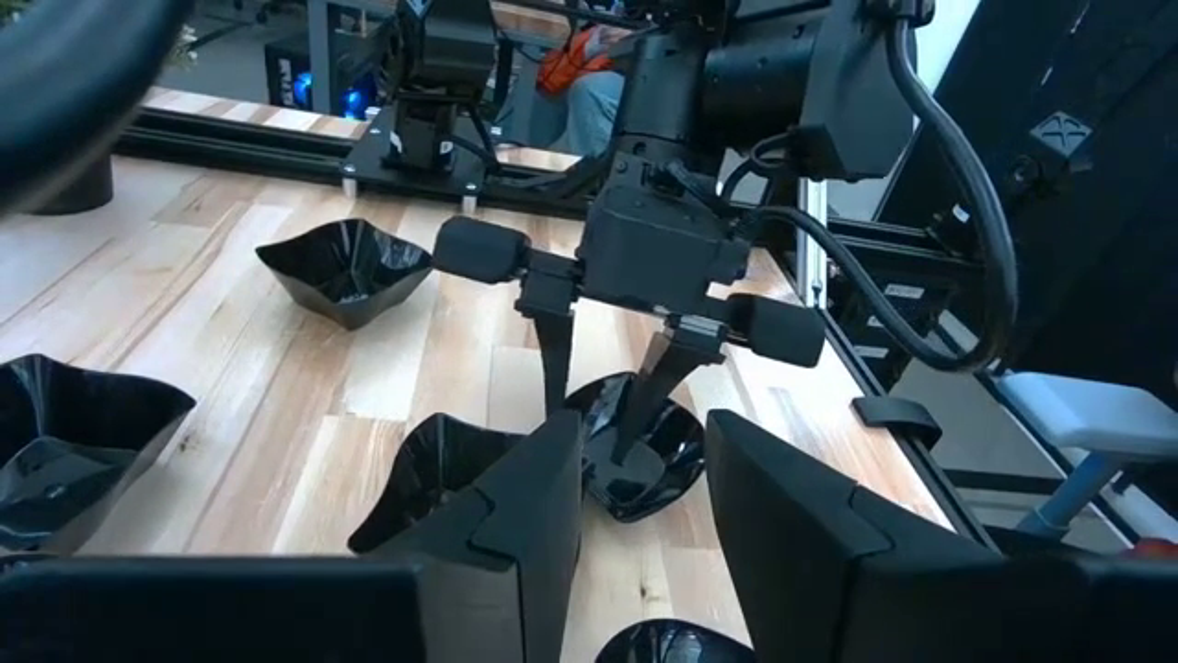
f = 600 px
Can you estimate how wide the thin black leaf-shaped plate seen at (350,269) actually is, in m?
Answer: 0.084 meters
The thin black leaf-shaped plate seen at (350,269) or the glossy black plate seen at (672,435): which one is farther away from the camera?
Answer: The thin black leaf-shaped plate
